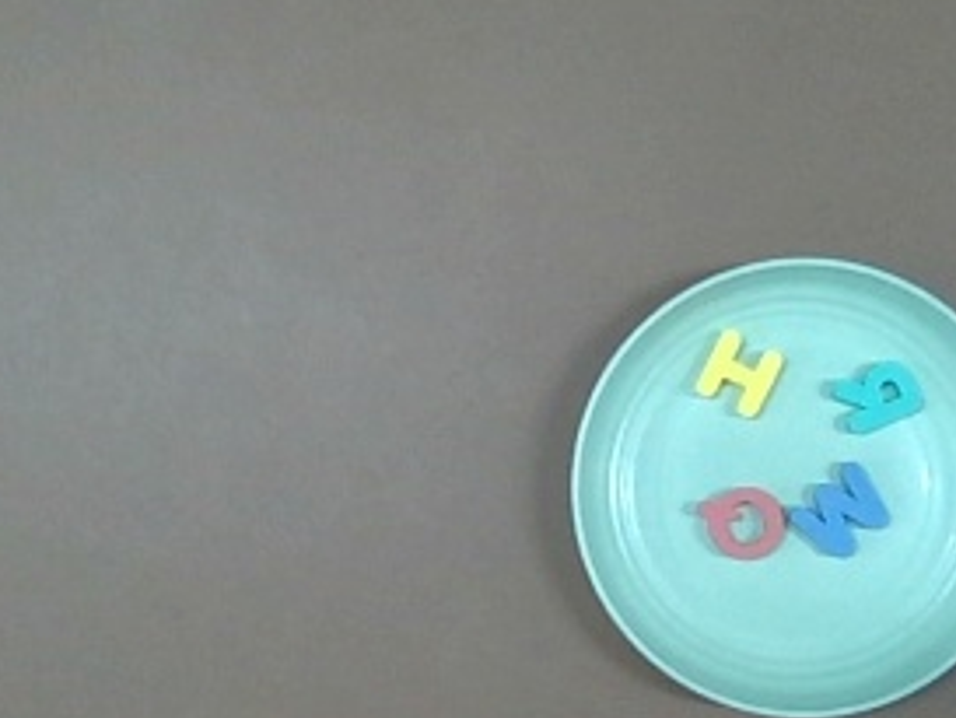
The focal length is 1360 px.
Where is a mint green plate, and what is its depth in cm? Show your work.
Position in the image: (803, 635)
Endpoints: (805, 260), (805, 716)
Size in the image = 716 - 260 = 456 px
Physical size ~ 19.9 cm
Distance = focal length * physical size / size in the image = 1360 * 19.9 / 456 = 59.4 cm
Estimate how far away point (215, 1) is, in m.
0.627
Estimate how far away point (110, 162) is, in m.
0.629
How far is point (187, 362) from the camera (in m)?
0.628
